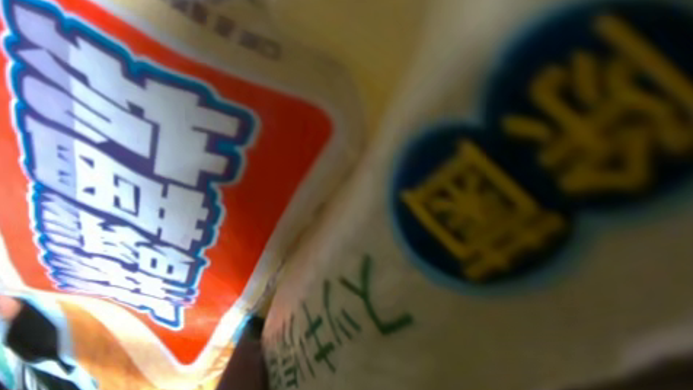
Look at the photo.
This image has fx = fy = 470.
Q: What depth does the camera see the spot at pixel 245,32 at?
A: 8.5 cm.
Q: Looking at this photo, what's the depth of the spot at pixel 274,258?
A: 10.5 cm.
Q: How far back from the lens is the spot at pixel 385,323?
A: 7.0 cm.
Q: please estimate depth for the spot at pixel 280,239
A: 10.3 cm.
Q: Of the two, the spot at pixel 657,377 and the spot at pixel 329,152, which is closest to the camera?
A: The spot at pixel 657,377.
Q: Say how far the spot at pixel 280,239 is from the spot at pixel 245,32.
A: 4.4 cm.
Q: Is the spot at pixel 396,341 out past 20 cm from the camera? Reply YES or NO.
A: NO.
Q: Measure the straight-line distance from the spot at pixel 396,341 to the spot at pixel 274,258.
A: 4.3 cm.
